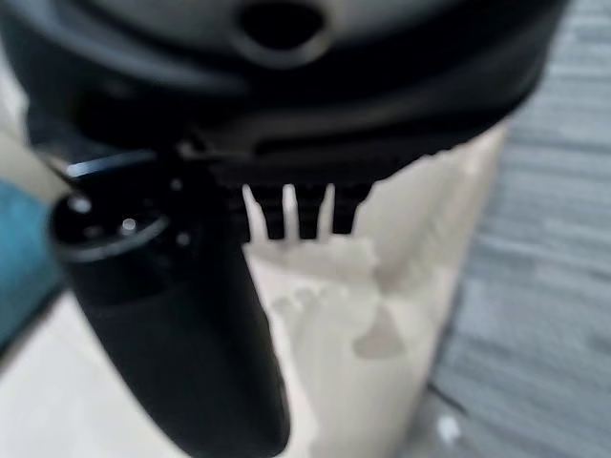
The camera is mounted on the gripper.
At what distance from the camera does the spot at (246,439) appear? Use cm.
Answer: 10.0 centimetres
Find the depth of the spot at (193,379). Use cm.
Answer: 7.9 centimetres
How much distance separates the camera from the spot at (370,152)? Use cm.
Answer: 6.3 centimetres
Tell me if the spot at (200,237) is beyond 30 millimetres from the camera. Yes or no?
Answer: yes
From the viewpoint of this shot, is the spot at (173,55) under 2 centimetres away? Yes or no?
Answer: no
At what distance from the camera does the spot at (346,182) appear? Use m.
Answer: 0.078 metres
